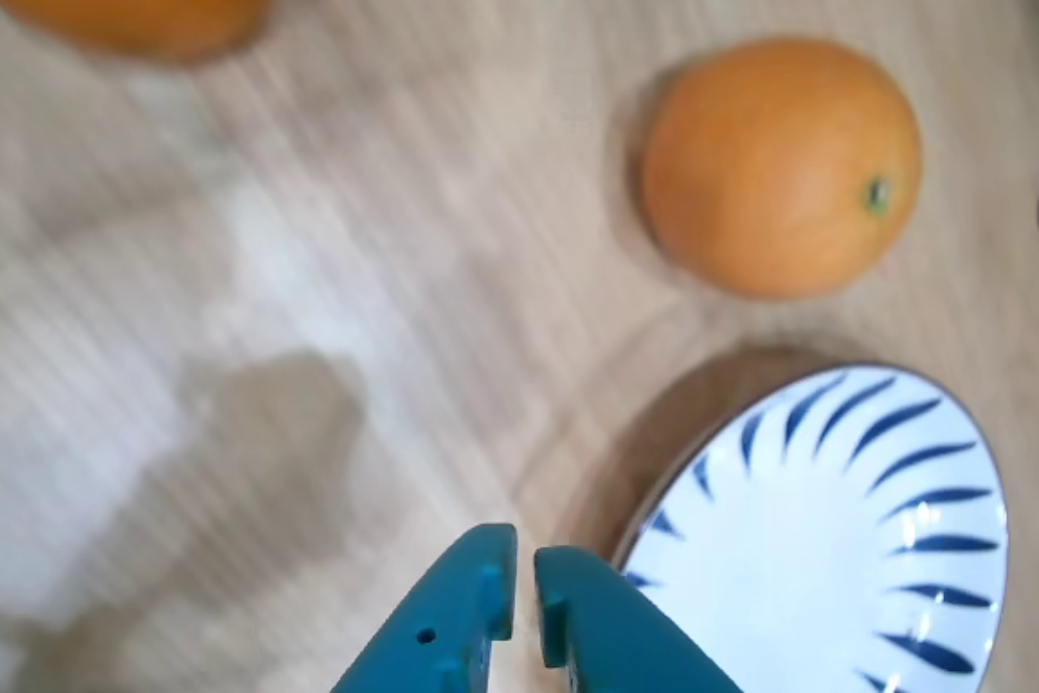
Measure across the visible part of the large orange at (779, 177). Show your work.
Real size: about 7.7 cm
Endpoints: (779, 38), (779, 297)
Size in the image = 297 - 38 = 259 px
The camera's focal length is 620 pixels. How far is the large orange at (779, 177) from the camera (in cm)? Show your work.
Distance from the camera = focal length * real size / size in the image = 620 * 7.7 / 259 = 18.4 cm
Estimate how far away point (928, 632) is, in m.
0.30
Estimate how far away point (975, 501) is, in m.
0.28
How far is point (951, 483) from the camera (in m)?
0.28
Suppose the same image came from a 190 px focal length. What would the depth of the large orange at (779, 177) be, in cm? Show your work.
Distance from the camera = focal length * real size / size in the image = 190 * 7.7 / 259 = 5.6 cm
